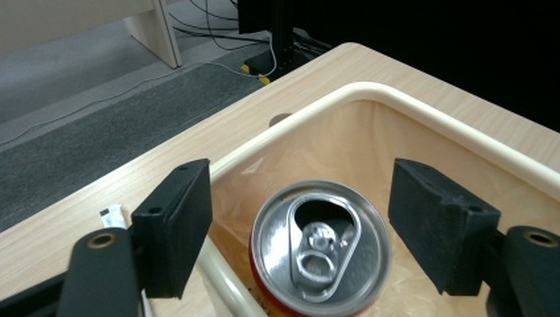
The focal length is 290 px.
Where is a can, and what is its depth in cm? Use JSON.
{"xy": [320, 251], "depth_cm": 10.9}
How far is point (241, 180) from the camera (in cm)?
15.0
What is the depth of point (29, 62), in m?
1.62
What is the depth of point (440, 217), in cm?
7.4
